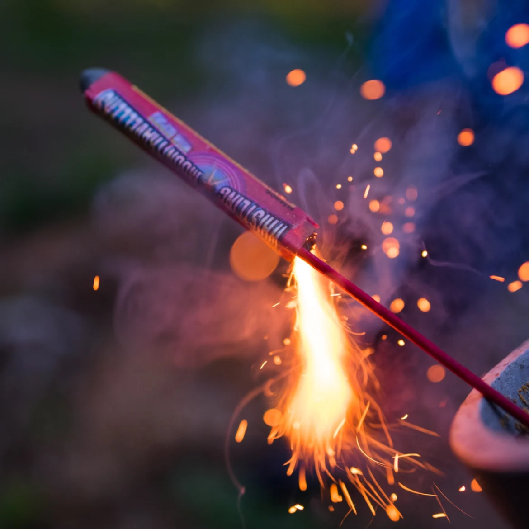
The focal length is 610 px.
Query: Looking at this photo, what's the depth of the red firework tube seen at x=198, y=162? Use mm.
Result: 231mm
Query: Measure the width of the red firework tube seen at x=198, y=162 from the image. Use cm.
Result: 1.7cm
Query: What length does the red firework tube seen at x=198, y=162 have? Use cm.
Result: 10.5cm
